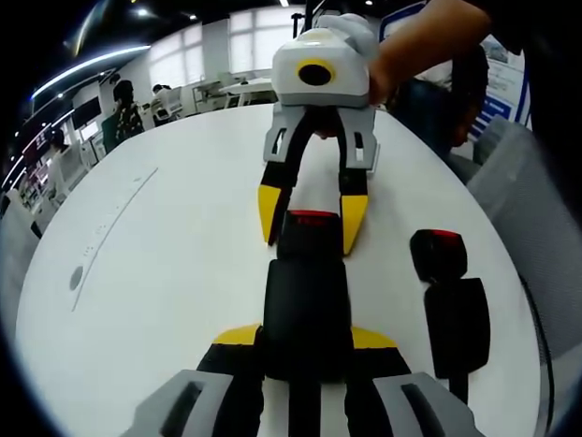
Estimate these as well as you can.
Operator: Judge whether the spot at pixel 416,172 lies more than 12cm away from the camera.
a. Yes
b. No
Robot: a
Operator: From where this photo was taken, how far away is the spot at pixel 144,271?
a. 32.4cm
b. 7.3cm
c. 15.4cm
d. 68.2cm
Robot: c
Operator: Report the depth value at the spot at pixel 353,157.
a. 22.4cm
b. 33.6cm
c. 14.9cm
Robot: c
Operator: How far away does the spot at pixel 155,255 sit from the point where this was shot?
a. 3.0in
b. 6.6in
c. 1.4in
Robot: b
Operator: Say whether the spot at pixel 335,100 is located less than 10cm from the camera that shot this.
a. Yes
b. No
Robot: b
